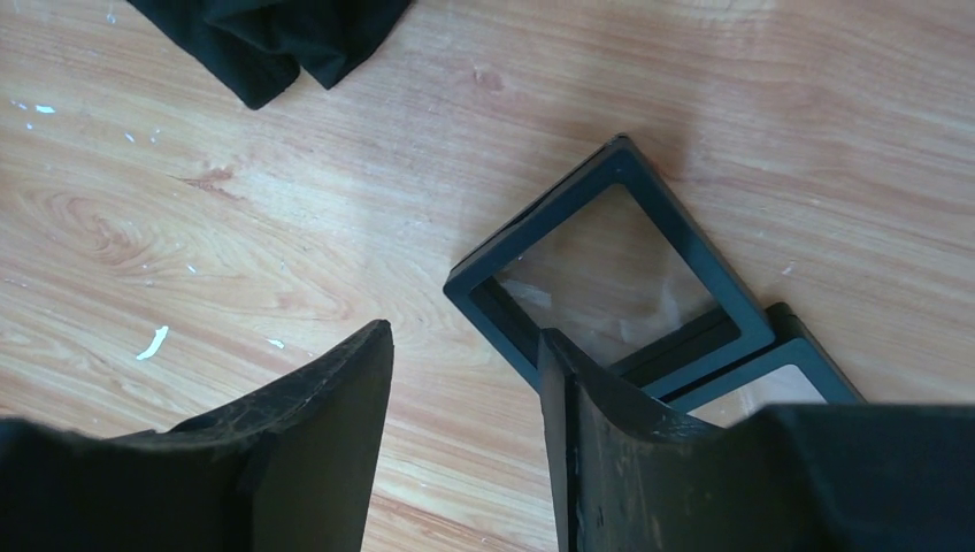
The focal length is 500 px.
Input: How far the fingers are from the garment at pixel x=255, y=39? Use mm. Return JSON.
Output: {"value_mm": 95}
